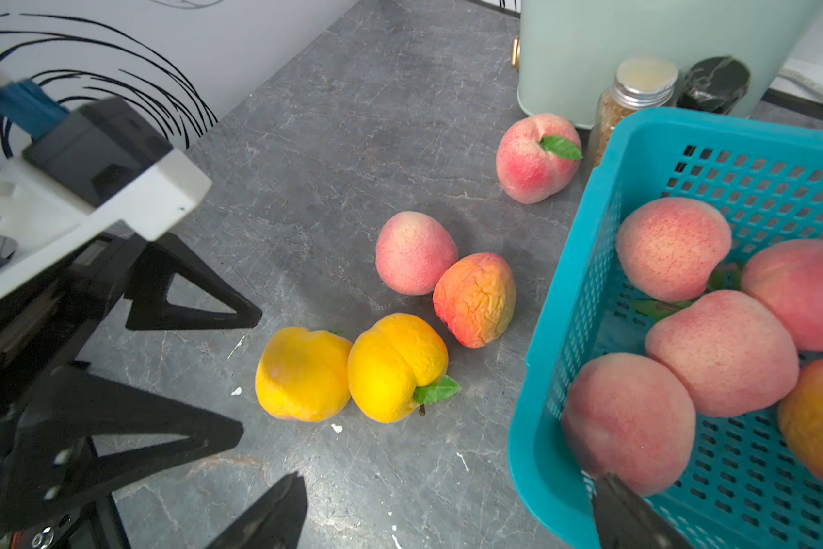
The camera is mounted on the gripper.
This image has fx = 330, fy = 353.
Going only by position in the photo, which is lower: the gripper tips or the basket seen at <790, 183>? The gripper tips.
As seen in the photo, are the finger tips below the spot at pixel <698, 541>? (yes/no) No.
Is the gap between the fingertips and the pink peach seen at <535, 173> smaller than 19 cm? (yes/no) No.
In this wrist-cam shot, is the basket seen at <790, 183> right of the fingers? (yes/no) Yes.
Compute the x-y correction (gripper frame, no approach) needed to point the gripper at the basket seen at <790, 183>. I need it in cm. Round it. Right by 23 cm, up by 4 cm.
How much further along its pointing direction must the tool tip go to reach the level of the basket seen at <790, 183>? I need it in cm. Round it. Approximately 16 cm.
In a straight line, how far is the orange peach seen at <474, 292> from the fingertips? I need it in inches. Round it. 6 in.
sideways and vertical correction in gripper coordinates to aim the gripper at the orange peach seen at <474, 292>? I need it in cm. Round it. Right by 2 cm, down by 4 cm.
